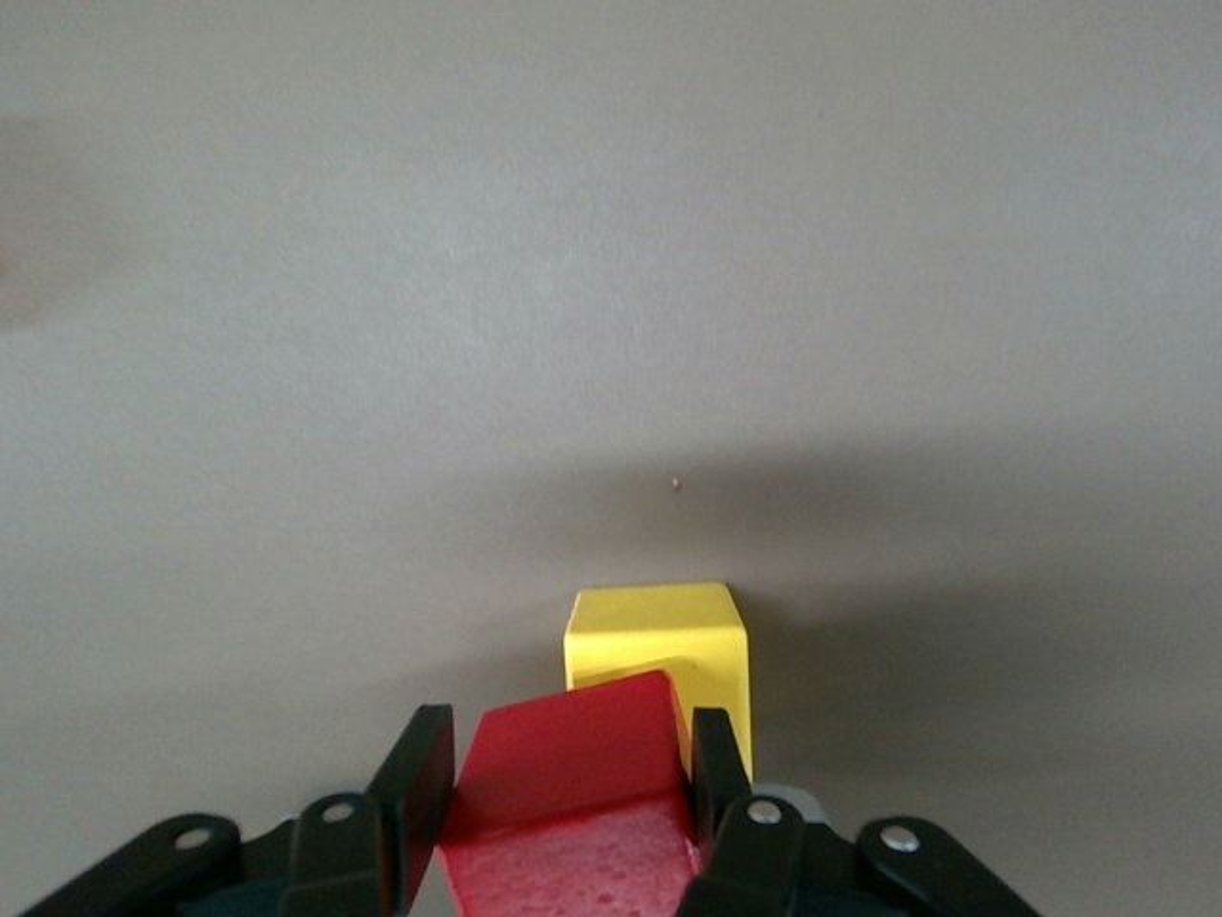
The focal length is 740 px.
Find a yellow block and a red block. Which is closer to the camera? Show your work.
Yellow block: pixel (684, 631), depth ~ 20.1 cm
Red block: pixel (569, 820), depth ~ 14.1 cm
Comparison: 14.1 < 20.1
Answer: red block
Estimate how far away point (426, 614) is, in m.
0.250
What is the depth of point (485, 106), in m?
0.226
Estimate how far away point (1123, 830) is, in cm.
25.5
